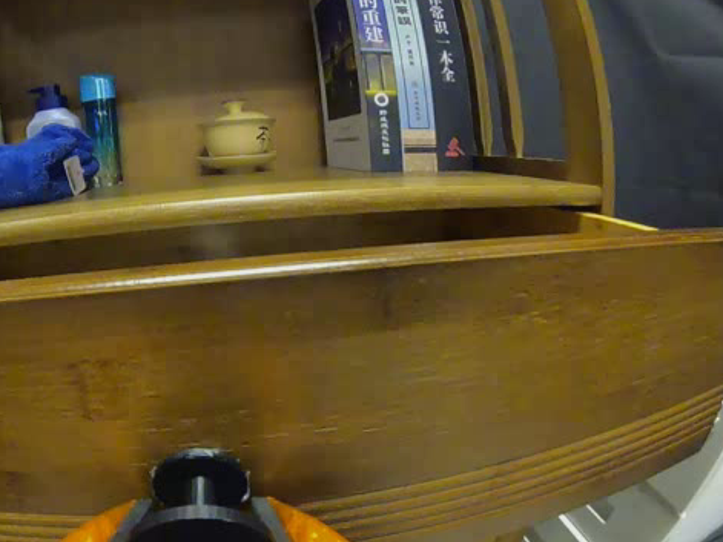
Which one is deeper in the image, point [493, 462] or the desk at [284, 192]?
the desk at [284, 192]
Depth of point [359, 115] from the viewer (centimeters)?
46.5 cm
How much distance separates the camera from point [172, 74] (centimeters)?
57.3 cm
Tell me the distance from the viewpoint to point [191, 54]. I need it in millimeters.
573 mm
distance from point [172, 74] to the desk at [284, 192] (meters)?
0.431 m
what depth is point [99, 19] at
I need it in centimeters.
52.2 cm
